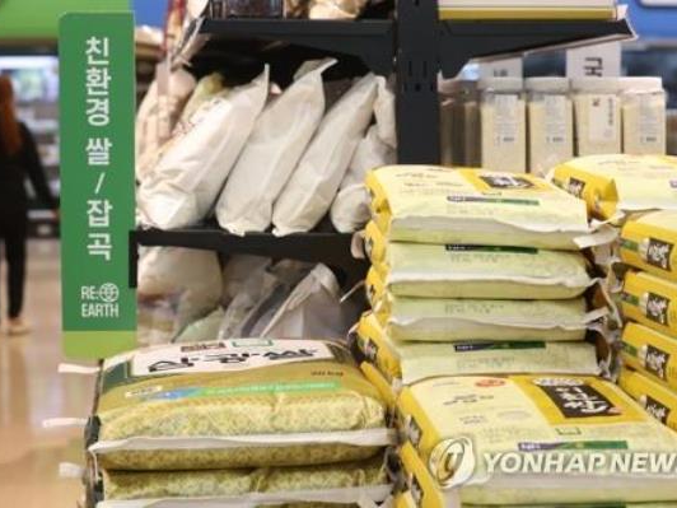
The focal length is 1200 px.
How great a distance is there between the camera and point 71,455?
4.42 meters

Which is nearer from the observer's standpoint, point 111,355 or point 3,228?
point 111,355

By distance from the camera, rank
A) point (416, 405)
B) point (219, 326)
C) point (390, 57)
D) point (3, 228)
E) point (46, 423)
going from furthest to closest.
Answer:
point (3, 228), point (219, 326), point (390, 57), point (46, 423), point (416, 405)

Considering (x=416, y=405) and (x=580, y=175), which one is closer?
(x=416, y=405)

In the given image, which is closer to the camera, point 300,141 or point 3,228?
point 300,141

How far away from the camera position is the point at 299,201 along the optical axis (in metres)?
2.43

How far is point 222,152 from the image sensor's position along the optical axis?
2.46 meters

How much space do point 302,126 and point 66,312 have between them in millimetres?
621

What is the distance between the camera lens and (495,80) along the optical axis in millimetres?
2549

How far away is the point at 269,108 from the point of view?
98.9 inches

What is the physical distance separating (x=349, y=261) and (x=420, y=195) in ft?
2.10

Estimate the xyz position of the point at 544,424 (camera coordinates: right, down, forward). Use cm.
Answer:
(26, 22, 152)

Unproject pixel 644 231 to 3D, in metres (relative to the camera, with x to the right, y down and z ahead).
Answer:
(0.43, -0.03, 1.71)

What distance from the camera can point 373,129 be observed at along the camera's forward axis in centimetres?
247

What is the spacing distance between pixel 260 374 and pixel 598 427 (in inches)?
23.8

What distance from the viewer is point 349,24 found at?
2.37 m

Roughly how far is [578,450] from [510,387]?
0.64 feet

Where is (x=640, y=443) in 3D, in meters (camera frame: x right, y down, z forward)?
(0.38, 0.24, 1.51)

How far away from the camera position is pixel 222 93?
2753 millimetres

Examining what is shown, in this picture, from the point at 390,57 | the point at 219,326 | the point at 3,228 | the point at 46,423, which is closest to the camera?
the point at 46,423

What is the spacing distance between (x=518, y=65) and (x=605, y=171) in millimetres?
1850

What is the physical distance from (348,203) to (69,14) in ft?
2.23

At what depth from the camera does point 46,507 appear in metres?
3.77
